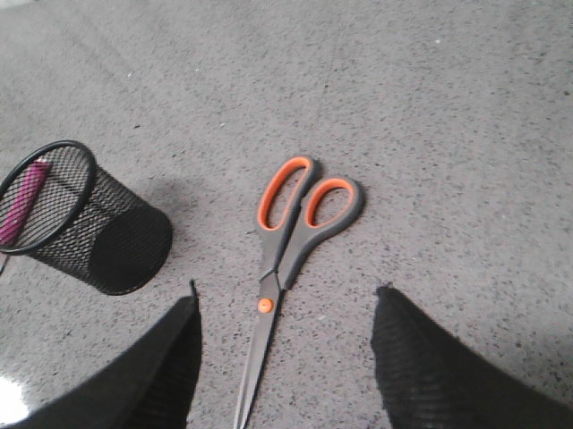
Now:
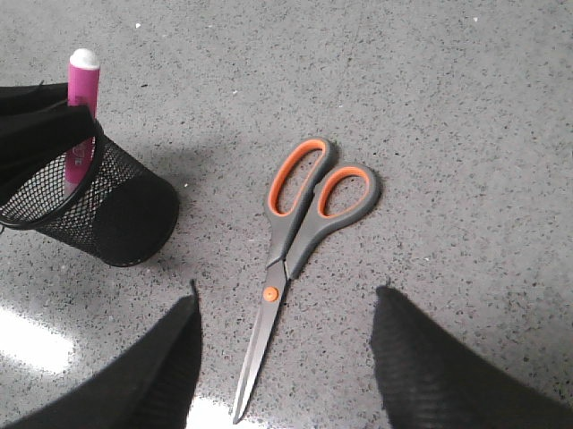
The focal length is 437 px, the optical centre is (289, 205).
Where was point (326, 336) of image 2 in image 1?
[322, 342]
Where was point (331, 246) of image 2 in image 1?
[321, 255]
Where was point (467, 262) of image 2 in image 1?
[452, 257]
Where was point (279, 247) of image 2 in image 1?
[271, 260]
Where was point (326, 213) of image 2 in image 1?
[314, 224]
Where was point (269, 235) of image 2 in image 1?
[260, 250]
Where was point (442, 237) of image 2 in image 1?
[426, 236]
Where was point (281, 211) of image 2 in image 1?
[271, 226]
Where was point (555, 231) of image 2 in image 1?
[532, 220]
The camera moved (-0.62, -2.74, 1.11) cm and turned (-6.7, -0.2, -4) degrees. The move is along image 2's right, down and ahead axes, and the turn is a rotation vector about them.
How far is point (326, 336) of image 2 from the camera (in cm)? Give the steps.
Same point in image 1: (322, 342)
Lens distortion: small
Corrected for the turn = (322, 342) rotated by (6.7, 0.2, 4) degrees = (315, 290)
Parallax in y = 290 - 336 = -46 px
Pixels from centre = 290 - 205 = 85 px
Depth = (focal length * move down - pixels from centre * move ahead) / parallax = (437 * (-2.74) - 85 * 1.11) / (-46) = (-1197.38 - 94.35) / (-46) = -1291.73 / (-46) = 28.1 cm
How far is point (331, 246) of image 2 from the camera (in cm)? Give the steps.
Same point in image 1: (321, 255)
Lens distortion: small
Corrected for the turn = (321, 255) rotated by (6.7, 0.2, 4) degrees = (321, 206)
Parallax in y = 206 - 246 = -40 px
Pixels from centre = 206 - 205 = 1 px
Depth = (focal length * move down - pixels from centre * move ahead) / parallax = (437 * (-2.74) - 1 * 1.11) / (-40) = (-1197.38 - 1.11) / (-40) = -1198.49 / (-40) = 30.0 cm
